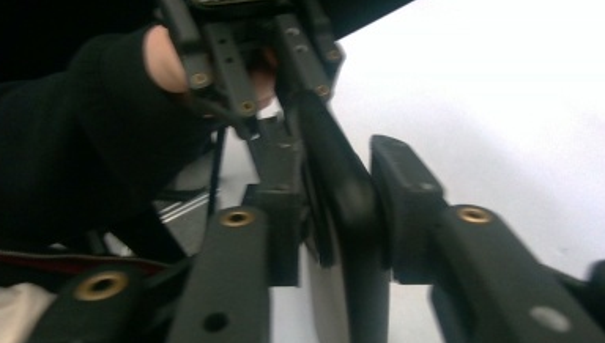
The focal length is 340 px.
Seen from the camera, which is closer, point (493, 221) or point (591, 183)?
point (493, 221)

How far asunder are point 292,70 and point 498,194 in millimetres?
196

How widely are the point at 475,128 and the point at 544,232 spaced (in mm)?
115

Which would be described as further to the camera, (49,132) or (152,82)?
(49,132)

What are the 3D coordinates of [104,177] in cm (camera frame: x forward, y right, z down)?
(32.2, -18.3, 0.5)

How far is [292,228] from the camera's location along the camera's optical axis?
0.275 ft

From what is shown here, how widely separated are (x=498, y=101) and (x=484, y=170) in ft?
0.280

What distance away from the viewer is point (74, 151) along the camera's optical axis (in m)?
0.298

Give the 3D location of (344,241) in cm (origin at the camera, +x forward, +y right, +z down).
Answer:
(8.6, 1.1, 1.8)

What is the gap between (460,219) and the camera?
0.073 metres

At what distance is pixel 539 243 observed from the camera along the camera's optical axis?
0.750 ft

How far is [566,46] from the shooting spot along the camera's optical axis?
1.081ft

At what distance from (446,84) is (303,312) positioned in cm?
27.4

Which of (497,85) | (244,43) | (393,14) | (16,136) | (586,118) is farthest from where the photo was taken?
(393,14)

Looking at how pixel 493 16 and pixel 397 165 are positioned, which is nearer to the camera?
pixel 397 165

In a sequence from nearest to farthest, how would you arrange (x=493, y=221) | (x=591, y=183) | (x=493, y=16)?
(x=493, y=221) → (x=591, y=183) → (x=493, y=16)

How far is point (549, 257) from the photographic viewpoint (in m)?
0.221

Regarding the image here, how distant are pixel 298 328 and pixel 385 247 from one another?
20.3cm

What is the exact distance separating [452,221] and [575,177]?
0.243 m

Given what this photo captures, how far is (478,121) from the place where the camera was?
315 mm

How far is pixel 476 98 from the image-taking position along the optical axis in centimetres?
33.4

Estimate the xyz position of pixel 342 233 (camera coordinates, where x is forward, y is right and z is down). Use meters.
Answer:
(0.086, 0.010, 0.016)

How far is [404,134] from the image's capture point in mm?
342
